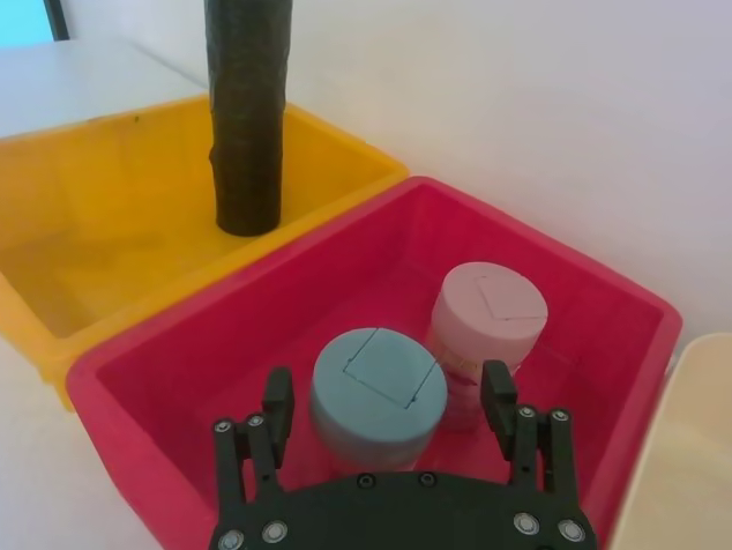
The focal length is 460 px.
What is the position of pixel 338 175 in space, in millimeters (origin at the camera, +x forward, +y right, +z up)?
(346, -21, 76)

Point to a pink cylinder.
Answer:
(487, 316)

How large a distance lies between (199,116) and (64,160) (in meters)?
0.100

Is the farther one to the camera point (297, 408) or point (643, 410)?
point (297, 408)

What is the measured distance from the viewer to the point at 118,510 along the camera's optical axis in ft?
0.648

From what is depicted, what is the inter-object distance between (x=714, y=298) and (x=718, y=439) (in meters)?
0.095

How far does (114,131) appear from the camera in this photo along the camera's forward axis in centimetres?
31.1

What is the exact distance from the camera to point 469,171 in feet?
1.221

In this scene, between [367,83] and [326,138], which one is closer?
[326,138]

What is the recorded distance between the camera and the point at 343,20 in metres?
0.379

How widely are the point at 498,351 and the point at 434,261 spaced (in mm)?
134

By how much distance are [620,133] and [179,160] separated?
0.318 metres

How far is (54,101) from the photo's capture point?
1.486 feet

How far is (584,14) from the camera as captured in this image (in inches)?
10.91

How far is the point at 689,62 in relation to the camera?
258mm

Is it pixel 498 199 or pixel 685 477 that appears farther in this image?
pixel 498 199

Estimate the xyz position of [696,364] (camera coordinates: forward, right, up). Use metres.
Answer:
(0.235, 0.173, -0.047)

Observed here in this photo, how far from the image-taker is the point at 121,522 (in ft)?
0.636

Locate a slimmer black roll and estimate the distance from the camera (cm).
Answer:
(248,112), 27.5 cm

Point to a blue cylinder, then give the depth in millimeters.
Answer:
(378, 386), 164 millimeters
